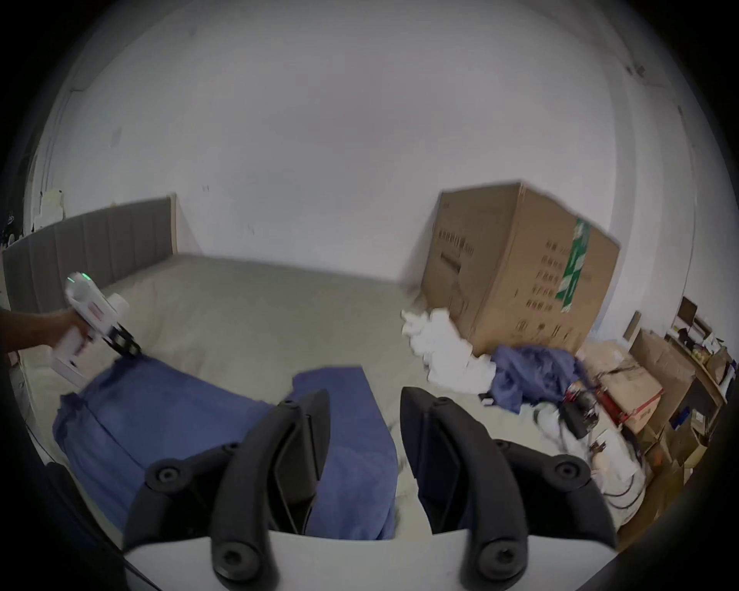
> Which has the lower depth value, the spot at pixel (x=234, y=365) or the spot at pixel (x=273, y=427)?
the spot at pixel (x=273, y=427)
> Would you say the spot at pixel (x=318, y=237) sits under 200 centimeters away from the camera?
yes
> How far away does the spot at pixel (x=525, y=300) sit from the point where this was shot, in centimetres?
47.9 centimeters
> Depth reading at the spot at pixel (x=452, y=382), in centimetres?
44.3 centimeters
> Say the depth of the spot at pixel (x=411, y=252). Give it in centimetres.
105.6 centimeters
> What depth would a depth sensor at the camera report for the spot at pixel (x=459, y=216), in centimetres?
71.8 centimeters
